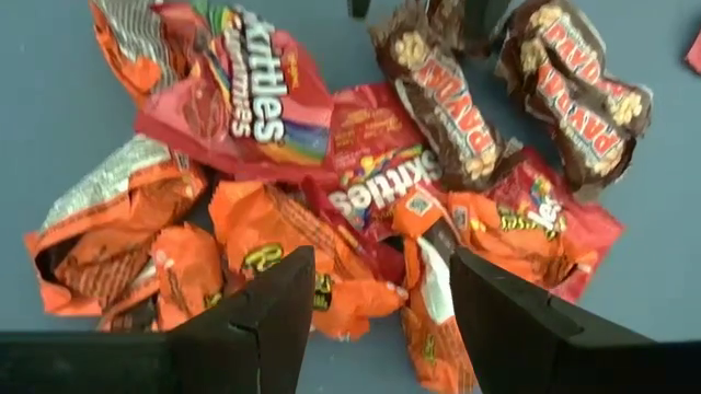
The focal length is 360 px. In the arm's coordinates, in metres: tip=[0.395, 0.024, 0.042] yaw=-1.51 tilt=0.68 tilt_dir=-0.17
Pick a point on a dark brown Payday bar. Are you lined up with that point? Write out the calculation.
Dark brown Payday bar: pixel (420, 66)
Going straight down, the gripper lands at: (370, 267)
Gap right in the picture ≈ 0.023 m
Gap up in the picture ≈ 0.090 m
Picture right, in the arm's axes = (cos(yaw), sin(yaw)) = (cos(-1.51), sin(-1.51)) = (0.061, -0.998)
Picture up, in the arm's axes = (-sin(yaw), cos(yaw)) = (0.998, 0.061)
Move = gap right × picture right + gap up × picture up = 0.023 × (0.061, -0.998) + 0.090 × (0.998, 0.061) = (0.091, -0.017) m
Goal = tip + move = (0.395, 0.024) + (0.091, -0.017) = (0.486, 0.007) m
Distance to move = √(0.091² + (-0.017)²) = 0.093 m
Lined up (within 0.02 m)? 0.093 ≥ 0.02, so no
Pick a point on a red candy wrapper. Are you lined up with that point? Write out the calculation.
Red candy wrapper: pixel (244, 115)
Going straight down, the gripper lands at: (370, 267)
Gap right in the picture ≈ -0.049 m
Gap up in the picture ≈ 0.052 m
Picture right, in the arm's axes = (cos(yaw), sin(yaw)) = (cos(-1.51), sin(-1.51)) = (0.061, -0.998)
Picture up, in the arm's axes = (-sin(yaw), cos(yaw)) = (0.998, 0.061)
Move = gap right × picture right + gap up × picture up = -0.049 × (0.061, -0.998) + 0.052 × (0.998, 0.061) = (0.049, 0.052) m
Goal = tip + move = (0.395, 0.024) + (0.049, 0.052) = (0.444, 0.076) m
Distance to move = √(0.049² + 0.052²) = 0.071 m
Lined up (within 0.02 m)? 0.071 ≥ 0.02, so no
